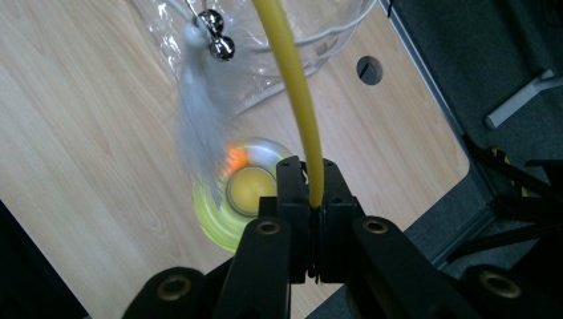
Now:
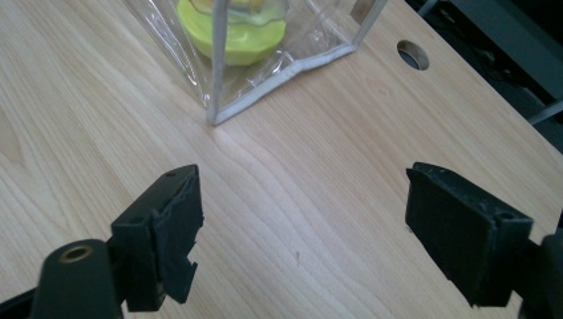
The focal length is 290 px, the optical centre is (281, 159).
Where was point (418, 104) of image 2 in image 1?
[356, 116]
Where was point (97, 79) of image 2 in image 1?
[141, 103]
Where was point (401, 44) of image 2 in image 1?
[366, 57]
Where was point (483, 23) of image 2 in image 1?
out of view
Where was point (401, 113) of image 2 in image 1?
[339, 124]
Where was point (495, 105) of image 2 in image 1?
[428, 116]
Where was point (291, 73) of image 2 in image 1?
[258, 99]
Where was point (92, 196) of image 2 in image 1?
[142, 172]
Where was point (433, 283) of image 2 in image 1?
hidden
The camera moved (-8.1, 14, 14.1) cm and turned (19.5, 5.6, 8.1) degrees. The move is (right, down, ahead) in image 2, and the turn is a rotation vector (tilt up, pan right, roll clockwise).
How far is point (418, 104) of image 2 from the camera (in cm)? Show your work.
Match in image 1: (356, 116)
Lens distortion: small
With the camera's turn undone = (356, 116) rotated by (-19.5, -5.6, -8.1) degrees = (327, 207)
Shift in y = 207 − 104 = 103 px
Pixels from centre = 207 − 159 = 48 px
Depth = (focal length × move down − pixels from centre × move ahead) ÷ shift = (290 × 14 − 48 × 14.1) ÷ 103 = (4060 − 676.8) ÷ 103 = 3383.2 ÷ 103 = 32.8 cm
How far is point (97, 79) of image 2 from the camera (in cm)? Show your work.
Match in image 1: (141, 103)
Lens distortion: small
With the camera's turn undone = (141, 103) rotated by (-19.5, -5.6, -8.1) degrees = (104, 226)
Shift in y = 226 − 79 = 147 px
Pixels from centre = 226 − 159 = 67 px
Depth = (focal length × move down − pixels from centre × move ahead) ÷ shift = (290 × 14 − 67 × 14.1) ÷ 147 = (4060 − 944.7) ÷ 147 = 3115.3 ÷ 147 = 21.2 cm
